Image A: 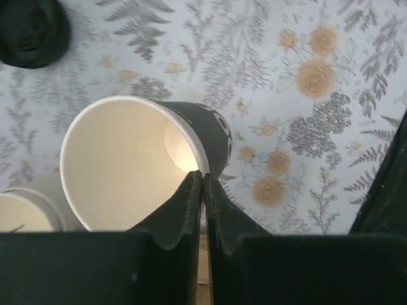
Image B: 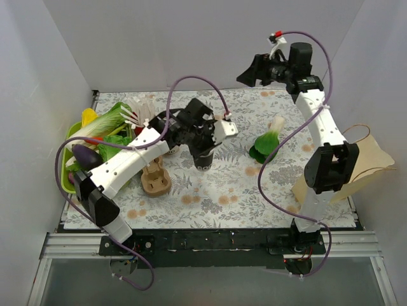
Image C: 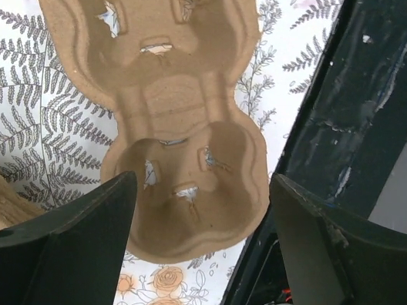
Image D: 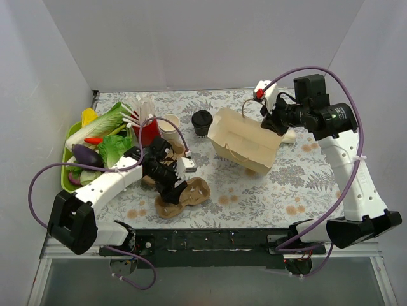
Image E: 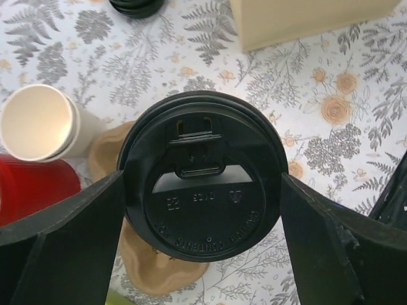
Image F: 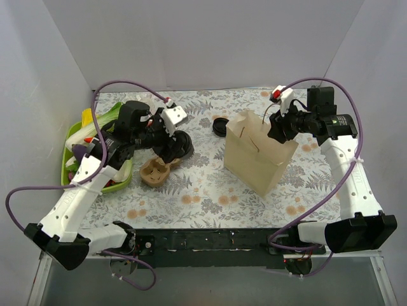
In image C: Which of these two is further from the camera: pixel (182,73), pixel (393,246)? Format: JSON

{"value": "pixel (182,73)"}

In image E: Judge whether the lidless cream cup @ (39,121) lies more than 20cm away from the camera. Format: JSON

{"value": true}

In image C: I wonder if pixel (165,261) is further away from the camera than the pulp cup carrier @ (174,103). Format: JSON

{"value": true}

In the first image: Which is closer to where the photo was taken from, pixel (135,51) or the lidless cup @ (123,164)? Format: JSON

{"value": "lidless cup @ (123,164)"}

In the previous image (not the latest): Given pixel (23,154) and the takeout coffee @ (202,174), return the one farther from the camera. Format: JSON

{"value": "pixel (23,154)"}

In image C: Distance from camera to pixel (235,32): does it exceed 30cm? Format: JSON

{"value": false}

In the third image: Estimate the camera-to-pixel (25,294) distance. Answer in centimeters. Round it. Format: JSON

{"value_cm": 6}

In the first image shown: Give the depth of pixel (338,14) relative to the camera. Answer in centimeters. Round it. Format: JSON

{"value_cm": 32}

